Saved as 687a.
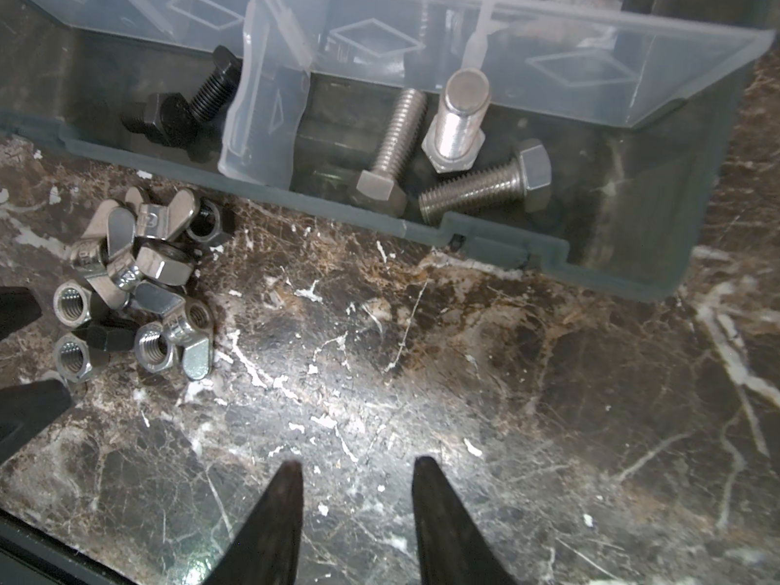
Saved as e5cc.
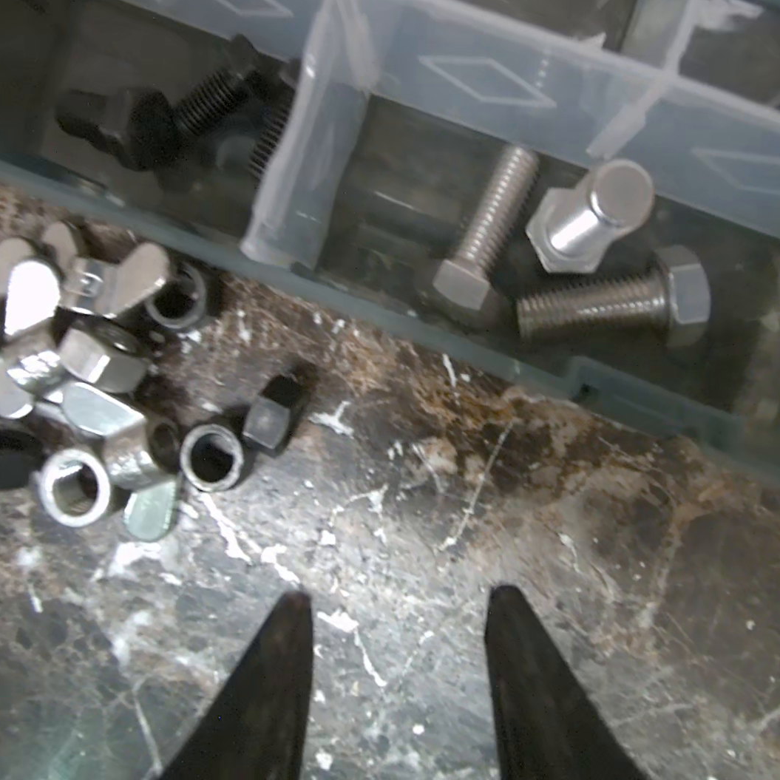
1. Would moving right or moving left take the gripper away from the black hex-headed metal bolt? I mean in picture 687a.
right
